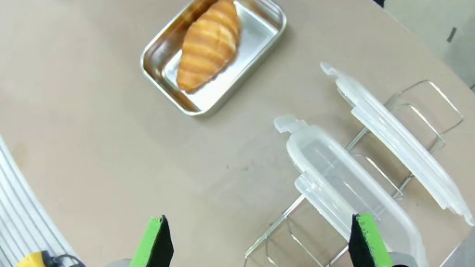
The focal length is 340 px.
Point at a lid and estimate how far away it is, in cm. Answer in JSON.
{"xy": [323, 180], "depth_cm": 27.7}
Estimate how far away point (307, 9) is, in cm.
46.9
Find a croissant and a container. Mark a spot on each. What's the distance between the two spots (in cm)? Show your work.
Croissant: pixel (211, 41), depth ≈ 43.9 cm
Container: pixel (262, 18), depth ≈ 47.1 cm
Offset in the image plane ≈ 8.2 cm
Depth offset = 47.1 - 43.9 = 3.2 cm
Distance = √(offset in the image plane² + depth offset²) = √(8.2² + 3.2²) = 8.8 cm
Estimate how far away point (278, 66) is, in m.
0.46
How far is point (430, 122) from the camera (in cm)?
41.1
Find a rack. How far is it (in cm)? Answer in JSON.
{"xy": [399, 101], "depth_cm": 42.4}
